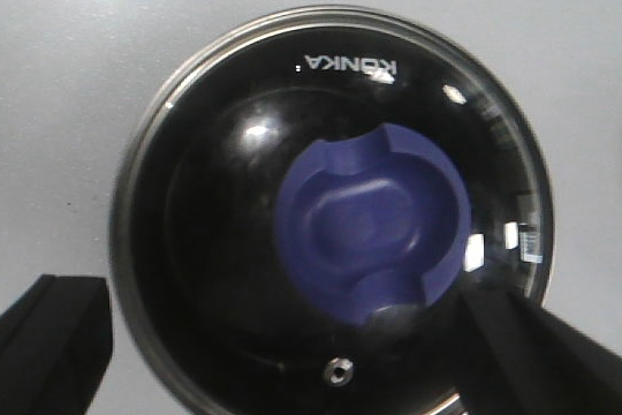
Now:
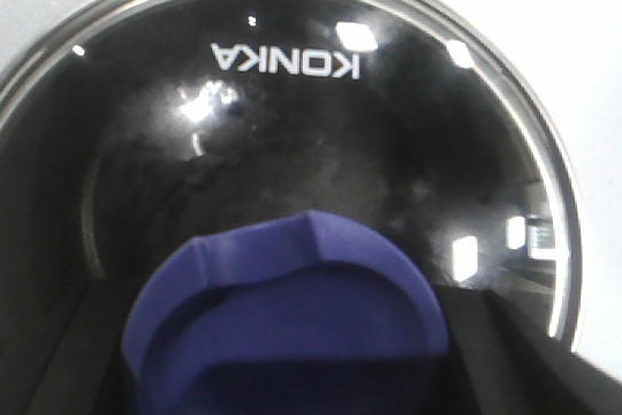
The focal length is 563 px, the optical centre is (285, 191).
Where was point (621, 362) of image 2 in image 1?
[591, 327]
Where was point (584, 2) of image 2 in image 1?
[526, 56]
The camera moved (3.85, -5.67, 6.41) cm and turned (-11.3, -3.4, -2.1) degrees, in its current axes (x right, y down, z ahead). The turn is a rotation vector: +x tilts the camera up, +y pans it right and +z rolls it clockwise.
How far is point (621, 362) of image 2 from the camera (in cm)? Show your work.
Same point in image 1: (591, 327)
Lens distortion: small
Corrected for the turn = (591, 327) rotated by (11.3, 3.4, 2.1) degrees = (623, 228)
Parallax in y = 228 - 362 = -134 px
Pixels from centre = 228 - 191 = 37 px
Depth = (focal length · move down - pixels from centre · move ahead) / parallax = (563 · (-5.67) - 37 · 6.41) / (-134) = (-3192.21 - 237.17) / (-134) = -3429.38 / (-134) = 25.6 cm
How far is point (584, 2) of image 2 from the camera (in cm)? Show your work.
Same point in image 1: (526, 56)
Lens distortion: small
Corrected for the turn = (526, 56) rotated by (11.3, 3.4, 2.1) degrees = (593, -64)
Parallax in y = -64 - 2 = -66 px
Pixels from centre = -64 - 191 = -255 px
Depth = (focal length · move down - pixels from centre · move ahead) / parallax = (563 · (-5.67) - (-255) · 6.41) / (-66) = (-3192.21 - (-1634.55)) / (-66) = -1557.66 / (-66) = 23.6 cm
